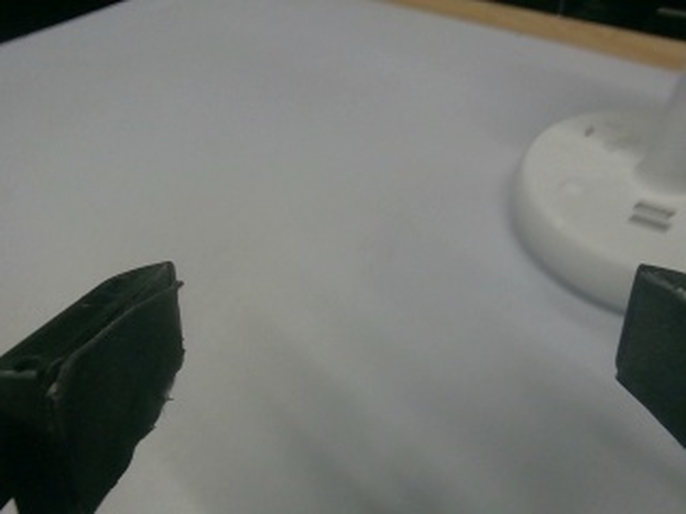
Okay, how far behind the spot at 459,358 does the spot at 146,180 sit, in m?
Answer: 0.10
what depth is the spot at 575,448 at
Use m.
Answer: 0.15
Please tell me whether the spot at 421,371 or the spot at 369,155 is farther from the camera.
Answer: spot at 369,155
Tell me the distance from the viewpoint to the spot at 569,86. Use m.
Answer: 0.30
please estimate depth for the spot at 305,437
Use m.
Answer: 0.16
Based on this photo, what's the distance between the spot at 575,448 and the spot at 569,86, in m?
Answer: 0.24
